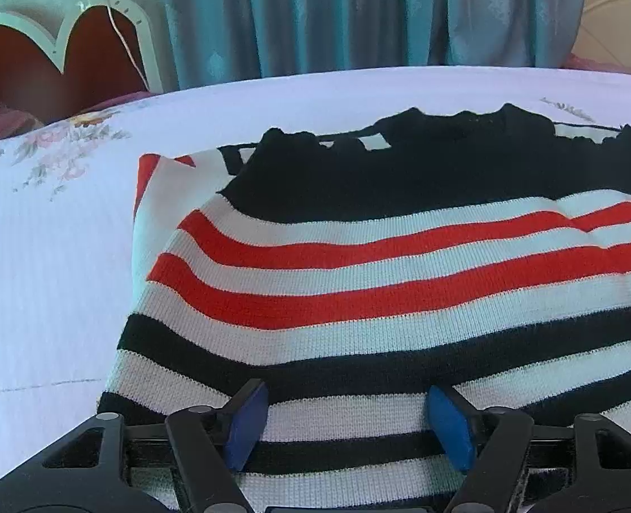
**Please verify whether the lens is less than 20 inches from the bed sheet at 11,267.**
Yes

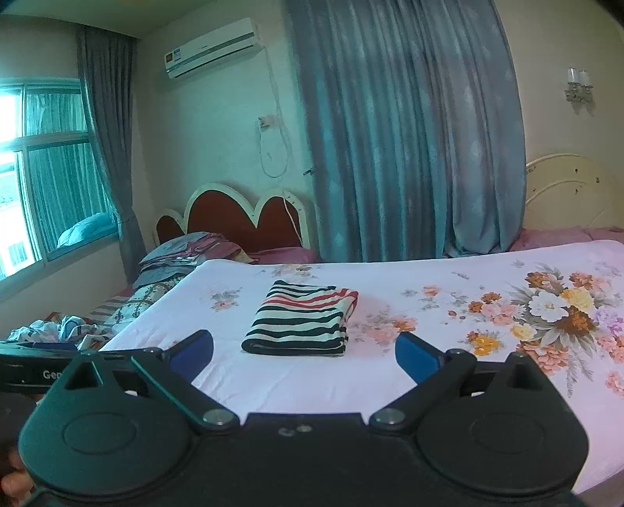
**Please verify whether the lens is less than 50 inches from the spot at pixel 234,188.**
No

